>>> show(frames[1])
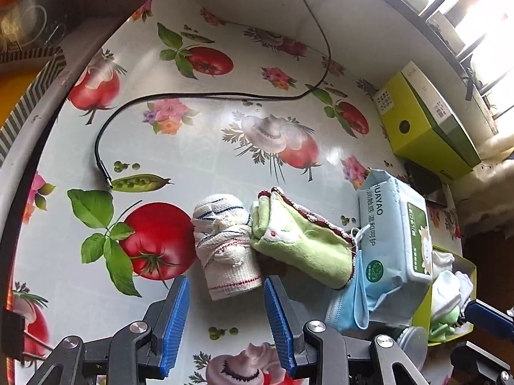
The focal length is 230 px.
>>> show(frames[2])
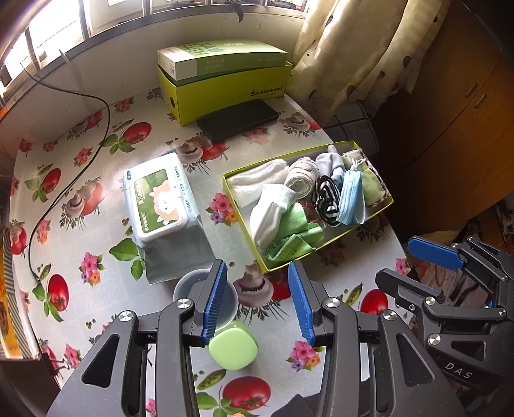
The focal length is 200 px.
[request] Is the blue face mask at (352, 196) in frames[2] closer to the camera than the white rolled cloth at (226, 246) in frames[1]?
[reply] no
